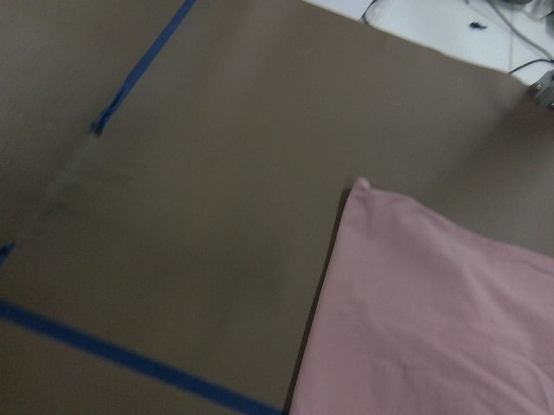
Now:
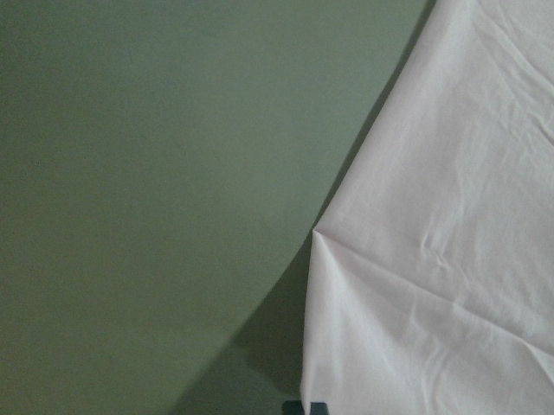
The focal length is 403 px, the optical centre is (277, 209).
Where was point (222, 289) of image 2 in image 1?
out of view
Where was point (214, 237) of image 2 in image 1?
out of view
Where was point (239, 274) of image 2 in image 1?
out of view
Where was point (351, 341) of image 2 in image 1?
out of view
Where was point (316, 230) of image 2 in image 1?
out of view
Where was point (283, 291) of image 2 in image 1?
out of view
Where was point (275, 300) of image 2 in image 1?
out of view
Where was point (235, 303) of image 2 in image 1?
out of view
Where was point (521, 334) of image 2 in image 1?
out of view
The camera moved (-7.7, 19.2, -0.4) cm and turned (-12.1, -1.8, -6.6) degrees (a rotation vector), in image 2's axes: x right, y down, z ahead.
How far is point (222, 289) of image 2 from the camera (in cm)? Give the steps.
Same point in image 1: out of view, so can't triangulate
Estimated depth ~ 20.5 cm
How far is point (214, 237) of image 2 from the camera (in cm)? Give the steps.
Same point in image 1: out of view, so can't triangulate
Estimated depth ~ 20.8 cm
